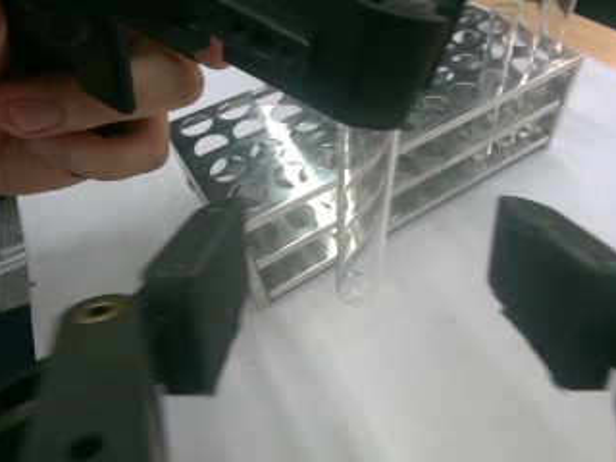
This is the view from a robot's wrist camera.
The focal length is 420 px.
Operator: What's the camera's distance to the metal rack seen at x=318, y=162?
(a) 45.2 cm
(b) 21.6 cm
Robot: b
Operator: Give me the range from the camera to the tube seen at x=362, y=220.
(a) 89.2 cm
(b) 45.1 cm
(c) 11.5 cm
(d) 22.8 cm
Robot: c
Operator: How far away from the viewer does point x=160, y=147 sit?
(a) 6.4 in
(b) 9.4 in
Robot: a
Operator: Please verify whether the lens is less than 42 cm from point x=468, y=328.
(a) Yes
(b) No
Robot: a
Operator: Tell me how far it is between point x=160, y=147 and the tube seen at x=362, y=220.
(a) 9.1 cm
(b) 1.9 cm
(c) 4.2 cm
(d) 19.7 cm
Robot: a
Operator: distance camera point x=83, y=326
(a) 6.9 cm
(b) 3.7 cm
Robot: a
